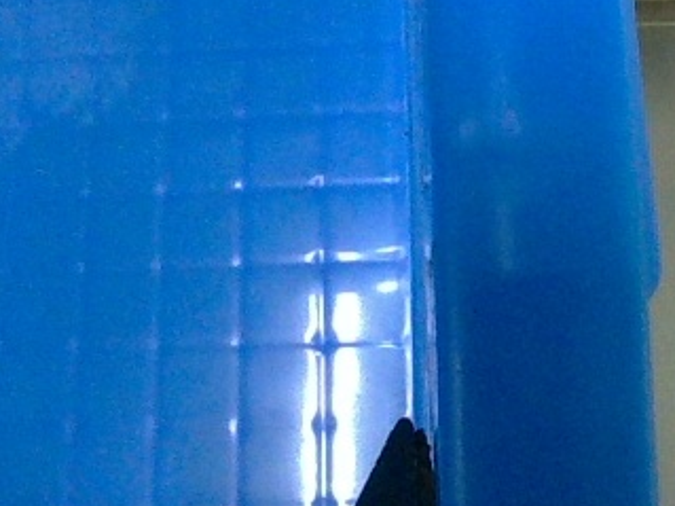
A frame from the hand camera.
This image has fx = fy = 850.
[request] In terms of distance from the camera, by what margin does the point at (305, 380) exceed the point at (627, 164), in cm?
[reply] 15.6
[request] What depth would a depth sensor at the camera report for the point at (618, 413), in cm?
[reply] 6.2
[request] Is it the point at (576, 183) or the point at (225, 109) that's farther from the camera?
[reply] point at (225, 109)
